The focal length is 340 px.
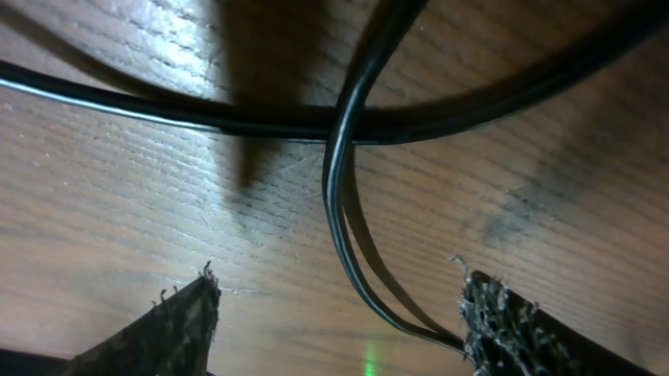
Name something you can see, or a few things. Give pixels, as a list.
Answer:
- black cable [345,157]

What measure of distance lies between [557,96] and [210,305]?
0.100 meters

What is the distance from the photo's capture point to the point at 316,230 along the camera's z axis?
0.341 feet

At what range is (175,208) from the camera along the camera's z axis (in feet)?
0.328

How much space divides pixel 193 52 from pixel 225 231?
0.060 metres

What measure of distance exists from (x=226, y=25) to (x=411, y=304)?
0.123m

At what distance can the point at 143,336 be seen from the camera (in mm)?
65

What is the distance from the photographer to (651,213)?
0.291 feet

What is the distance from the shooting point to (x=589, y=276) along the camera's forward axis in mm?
114

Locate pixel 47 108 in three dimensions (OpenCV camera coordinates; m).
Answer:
(-0.063, -0.017, 0.075)

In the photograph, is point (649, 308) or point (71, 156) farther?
point (649, 308)

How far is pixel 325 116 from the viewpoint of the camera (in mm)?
72

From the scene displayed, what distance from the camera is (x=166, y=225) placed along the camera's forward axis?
0.107m

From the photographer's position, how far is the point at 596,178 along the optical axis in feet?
0.264

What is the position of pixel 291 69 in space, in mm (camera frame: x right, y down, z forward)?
(-8, -22, 65)

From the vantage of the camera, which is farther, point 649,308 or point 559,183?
point 649,308
